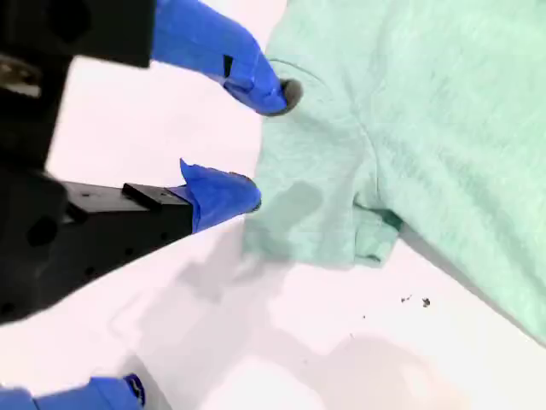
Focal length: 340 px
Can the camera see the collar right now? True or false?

false

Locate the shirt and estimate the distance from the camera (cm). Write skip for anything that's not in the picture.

(426, 128), 14.3 centimetres

